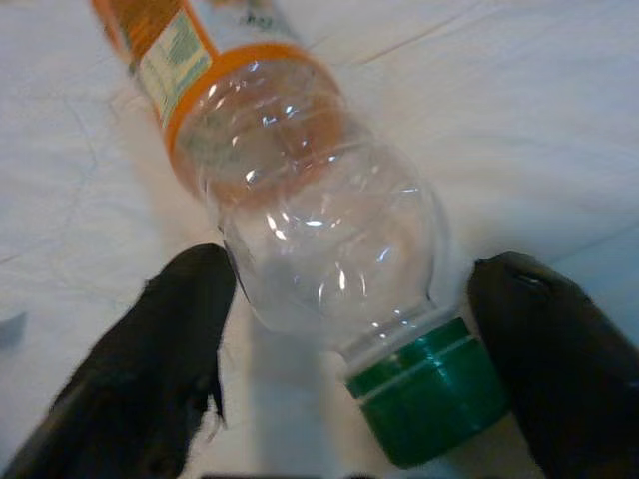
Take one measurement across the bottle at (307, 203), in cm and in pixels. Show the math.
Physical size ≈ 4.9 cm
Edges: (228, 248), (397, 153)
Size in the image = √((397 − 228)² + (248 − 153)²) = 194 px
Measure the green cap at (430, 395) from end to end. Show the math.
Physical size ≈ 2.8 cm
Edges: (372, 429), (489, 361)
Size in the image = √((489 − 372)² + (429 − 361)²) = 135 px
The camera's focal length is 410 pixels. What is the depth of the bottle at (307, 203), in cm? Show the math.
Distance = focal length × physical size / size in the image = 410 × 4.9 / 194 = 10.4 cm
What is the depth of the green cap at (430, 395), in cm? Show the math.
Distance = focal length × physical size / size in the image = 410 × 2.8 / 135 = 8.5 cm
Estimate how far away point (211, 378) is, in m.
0.085
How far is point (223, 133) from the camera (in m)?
0.108
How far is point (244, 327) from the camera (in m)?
0.112
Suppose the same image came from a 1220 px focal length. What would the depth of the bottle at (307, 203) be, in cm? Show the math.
Distance = focal length × physical size / size in the image = 1220 × 4.9 / 194 = 30.8 cm
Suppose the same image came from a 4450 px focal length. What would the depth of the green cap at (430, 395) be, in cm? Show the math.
Distance = focal length × physical size / size in the image = 4450 × 2.8 / 135 = 92.3 cm
